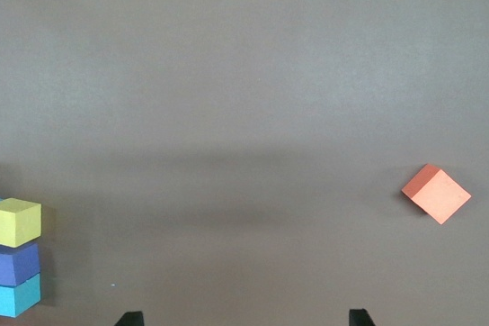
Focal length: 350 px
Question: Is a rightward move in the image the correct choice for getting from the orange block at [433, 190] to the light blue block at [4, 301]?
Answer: no

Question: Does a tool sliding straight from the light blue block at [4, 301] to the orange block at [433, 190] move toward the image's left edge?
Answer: no

